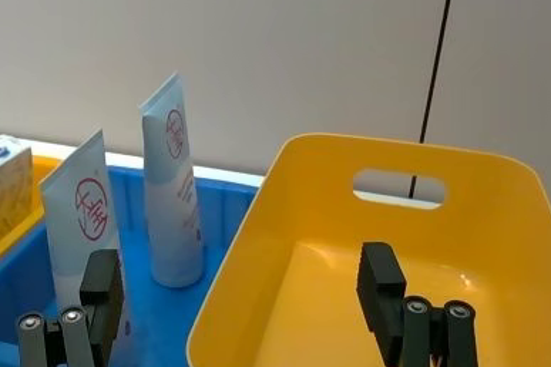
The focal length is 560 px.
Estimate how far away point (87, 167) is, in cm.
31.8
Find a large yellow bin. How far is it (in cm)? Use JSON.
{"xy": [281, 315], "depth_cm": 45.9}
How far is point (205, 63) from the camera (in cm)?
62.2
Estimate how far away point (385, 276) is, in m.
0.167
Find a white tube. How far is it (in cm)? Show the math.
Position in the image: (170, 194)
Edges: (145, 183), (192, 179)
Span in the image = √((192 − 145)² + (183 − 179)²) = 47 px
Real span ≈ 3.7 cm
Distance = focal length × real span / span in the image = 560 × 3.7 / 47 = 44.1 cm
